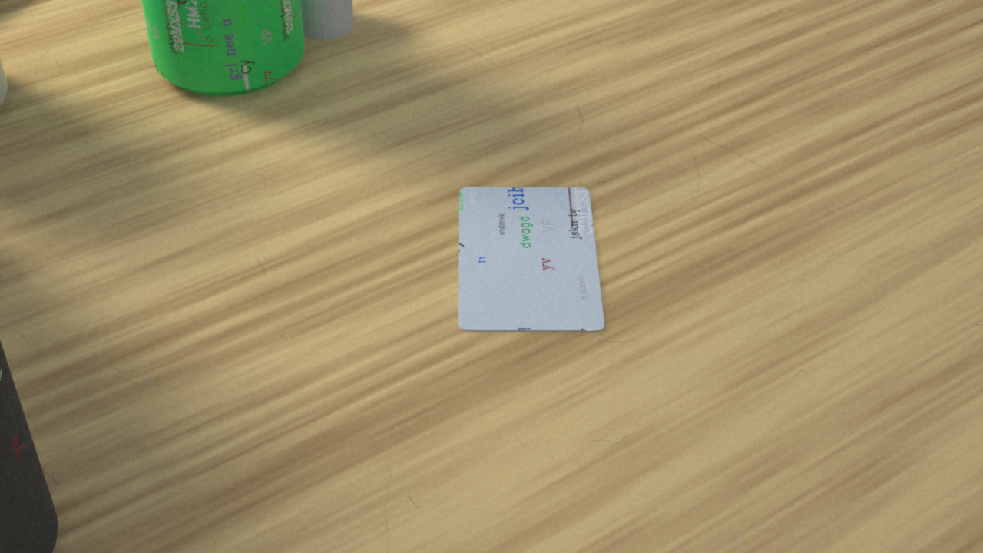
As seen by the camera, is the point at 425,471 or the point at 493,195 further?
the point at 493,195

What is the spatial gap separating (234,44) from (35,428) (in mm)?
204

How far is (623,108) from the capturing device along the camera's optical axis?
58.9 cm

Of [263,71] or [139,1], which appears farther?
[139,1]

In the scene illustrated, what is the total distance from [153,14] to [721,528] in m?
0.332

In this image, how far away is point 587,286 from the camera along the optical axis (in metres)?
0.497

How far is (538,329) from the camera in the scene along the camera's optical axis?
47.8 centimetres

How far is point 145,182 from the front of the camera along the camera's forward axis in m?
0.542

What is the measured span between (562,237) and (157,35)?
0.206 metres

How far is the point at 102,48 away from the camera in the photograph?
2.034 ft

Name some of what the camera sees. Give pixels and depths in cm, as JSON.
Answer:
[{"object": "card", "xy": [527, 260], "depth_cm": 50.7}]

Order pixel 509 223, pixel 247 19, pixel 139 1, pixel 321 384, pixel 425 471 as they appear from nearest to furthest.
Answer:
pixel 425 471 → pixel 321 384 → pixel 509 223 → pixel 247 19 → pixel 139 1

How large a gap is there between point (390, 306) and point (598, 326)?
78mm

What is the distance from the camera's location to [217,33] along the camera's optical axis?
563mm

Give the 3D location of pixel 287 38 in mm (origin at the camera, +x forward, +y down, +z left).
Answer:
(585, -107, 92)

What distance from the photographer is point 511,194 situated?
539 mm

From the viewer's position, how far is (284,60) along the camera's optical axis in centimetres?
58.9

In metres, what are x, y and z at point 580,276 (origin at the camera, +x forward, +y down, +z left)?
(0.501, 0.000, -0.034)
